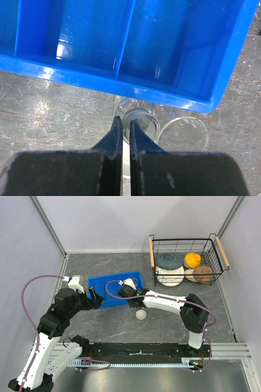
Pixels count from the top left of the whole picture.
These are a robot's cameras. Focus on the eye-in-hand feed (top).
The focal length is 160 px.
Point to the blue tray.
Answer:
(122, 80)

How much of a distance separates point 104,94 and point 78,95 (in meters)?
0.033

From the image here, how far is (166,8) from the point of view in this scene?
190mm

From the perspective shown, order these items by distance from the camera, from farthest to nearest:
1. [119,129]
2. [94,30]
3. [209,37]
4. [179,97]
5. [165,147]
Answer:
[165,147] → [94,30] → [209,37] → [179,97] → [119,129]

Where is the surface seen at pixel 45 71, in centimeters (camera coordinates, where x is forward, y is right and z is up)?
(11.0, -5.9, 1.9)

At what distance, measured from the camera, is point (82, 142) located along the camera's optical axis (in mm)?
218

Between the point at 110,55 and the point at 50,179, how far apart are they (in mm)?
175

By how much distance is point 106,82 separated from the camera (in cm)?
11.9

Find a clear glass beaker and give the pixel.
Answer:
[184,129]

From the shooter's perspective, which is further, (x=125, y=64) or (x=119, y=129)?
(x=125, y=64)

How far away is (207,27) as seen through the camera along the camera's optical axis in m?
0.160

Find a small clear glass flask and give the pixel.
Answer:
(141, 120)

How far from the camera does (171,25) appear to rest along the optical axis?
0.641ft

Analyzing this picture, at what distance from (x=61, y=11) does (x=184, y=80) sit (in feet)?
0.518

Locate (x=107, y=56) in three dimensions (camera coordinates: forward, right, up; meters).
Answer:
(0.192, -0.027, 0.050)

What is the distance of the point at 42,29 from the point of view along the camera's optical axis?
164mm

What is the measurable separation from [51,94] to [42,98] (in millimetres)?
13

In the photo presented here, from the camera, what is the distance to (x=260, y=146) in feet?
0.879

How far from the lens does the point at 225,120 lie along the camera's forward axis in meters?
0.245

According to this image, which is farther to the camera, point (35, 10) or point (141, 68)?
point (141, 68)
